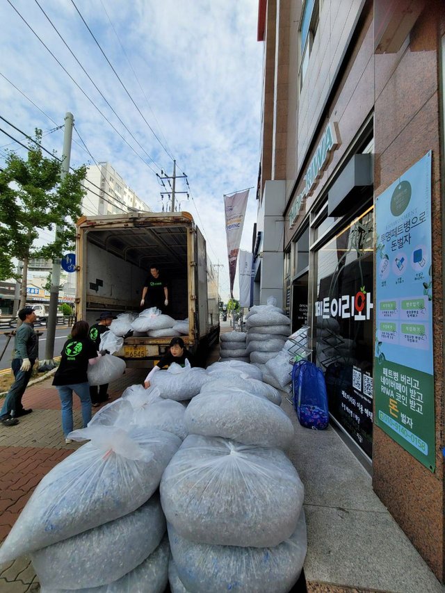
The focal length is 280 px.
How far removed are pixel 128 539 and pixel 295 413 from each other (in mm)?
2608

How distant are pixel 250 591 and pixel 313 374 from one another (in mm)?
2307

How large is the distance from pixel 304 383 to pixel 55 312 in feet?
23.2

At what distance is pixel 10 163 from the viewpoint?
671cm

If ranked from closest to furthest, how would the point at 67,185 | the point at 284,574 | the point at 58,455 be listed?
the point at 284,574, the point at 58,455, the point at 67,185

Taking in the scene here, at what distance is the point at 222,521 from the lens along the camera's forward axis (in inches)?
52.1

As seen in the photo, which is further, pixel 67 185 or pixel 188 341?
pixel 67 185

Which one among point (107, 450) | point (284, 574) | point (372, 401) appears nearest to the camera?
point (284, 574)

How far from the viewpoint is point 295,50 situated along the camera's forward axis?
8.30m

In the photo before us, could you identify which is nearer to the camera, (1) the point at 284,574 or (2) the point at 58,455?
(1) the point at 284,574

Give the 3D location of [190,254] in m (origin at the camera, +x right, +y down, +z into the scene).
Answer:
(-0.57, -0.77, 5.12)

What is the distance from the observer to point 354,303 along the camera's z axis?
2959 millimetres

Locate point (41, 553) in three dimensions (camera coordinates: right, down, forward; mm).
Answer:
(-873, 1241, 1360)

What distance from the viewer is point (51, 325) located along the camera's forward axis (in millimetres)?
7539

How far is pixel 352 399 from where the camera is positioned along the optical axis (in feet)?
9.58

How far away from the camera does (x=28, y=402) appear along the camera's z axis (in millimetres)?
4957

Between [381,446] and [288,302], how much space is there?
218 inches

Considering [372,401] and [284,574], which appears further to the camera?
[372,401]

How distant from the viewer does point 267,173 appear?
11312 millimetres

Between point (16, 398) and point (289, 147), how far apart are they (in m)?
9.08

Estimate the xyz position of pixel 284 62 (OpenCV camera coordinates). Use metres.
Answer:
(1.94, -7.37, 8.90)

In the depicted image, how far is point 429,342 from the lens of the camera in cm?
155

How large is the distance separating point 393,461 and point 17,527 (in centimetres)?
217
